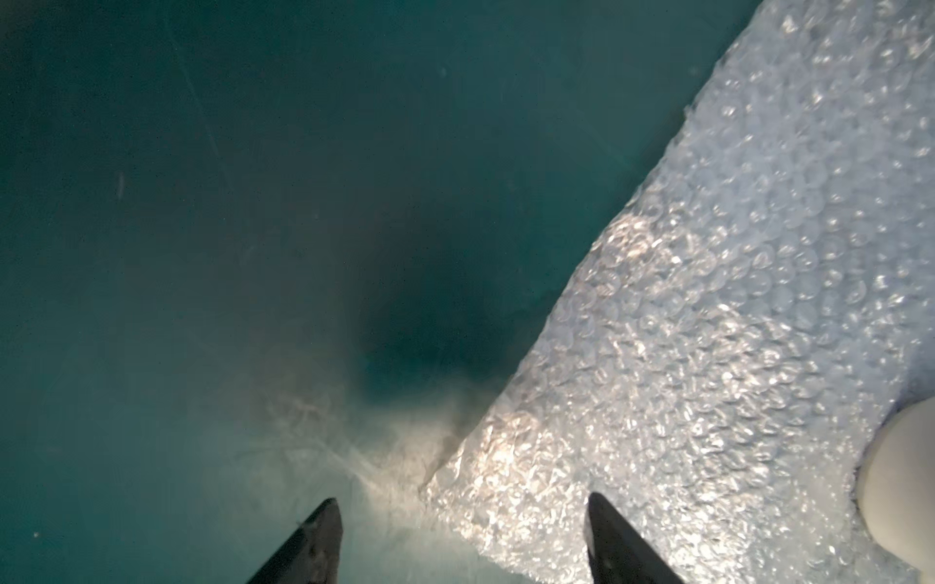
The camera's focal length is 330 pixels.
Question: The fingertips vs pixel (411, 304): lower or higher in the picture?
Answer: lower

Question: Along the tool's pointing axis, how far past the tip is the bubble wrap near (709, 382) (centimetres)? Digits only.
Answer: 3.8

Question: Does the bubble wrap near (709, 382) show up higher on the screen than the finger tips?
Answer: yes

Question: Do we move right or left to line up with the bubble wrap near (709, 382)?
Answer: right

